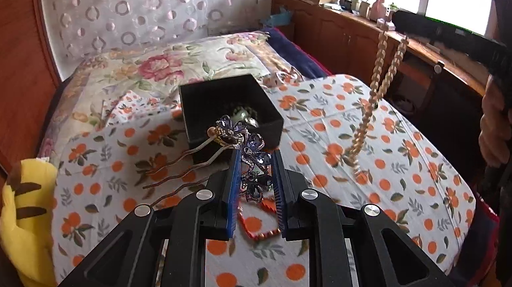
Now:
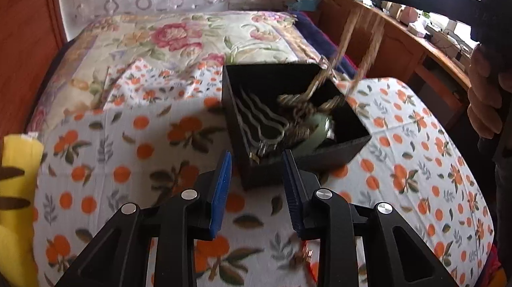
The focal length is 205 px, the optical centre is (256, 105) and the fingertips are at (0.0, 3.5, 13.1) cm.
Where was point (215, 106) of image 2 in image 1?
[179, 115]
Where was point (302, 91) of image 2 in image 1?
[248, 96]
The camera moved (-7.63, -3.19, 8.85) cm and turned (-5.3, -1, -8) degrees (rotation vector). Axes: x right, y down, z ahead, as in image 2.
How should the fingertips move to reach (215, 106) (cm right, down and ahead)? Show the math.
Same point in image 1: (179, 115)
Lens distortion: too large to triangulate
Depth: about 25.6 cm
Right of the camera = (x - centre x) * depth / focal length = (215 - 256) * 25.6 / 205 = -5.1 cm
Down from the camera = (y - centre y) * depth / focal length = (106 - 105) * 25.6 / 205 = 0.1 cm
Offset = (right, down, depth) - fingertips = (-5.1, 0.1, 25.6) - (0.0, 3.5, 13.1) = (-5.1, -3.4, 12.5) cm
Between the fingers? no
